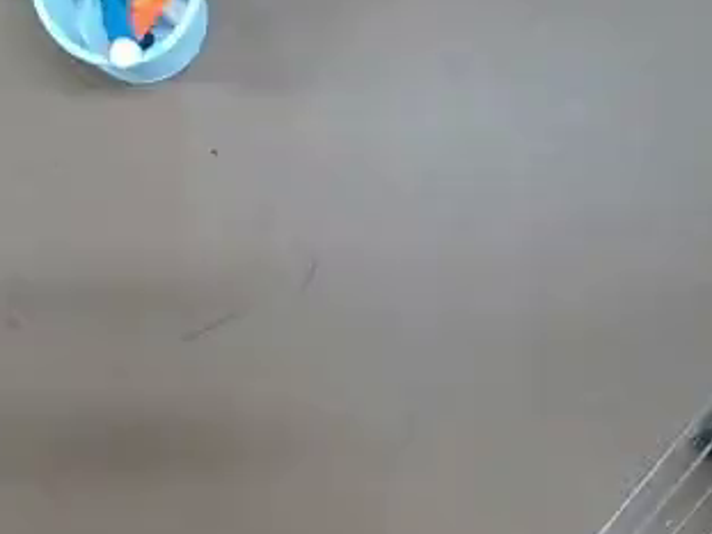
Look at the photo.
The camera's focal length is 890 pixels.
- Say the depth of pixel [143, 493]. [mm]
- about 582 millimetres
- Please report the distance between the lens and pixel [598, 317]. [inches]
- about 23 inches
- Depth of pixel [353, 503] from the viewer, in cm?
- about 59 centimetres
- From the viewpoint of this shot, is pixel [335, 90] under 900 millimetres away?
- yes
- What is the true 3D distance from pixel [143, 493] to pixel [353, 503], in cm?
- about 14 centimetres
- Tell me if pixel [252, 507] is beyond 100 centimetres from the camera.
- no
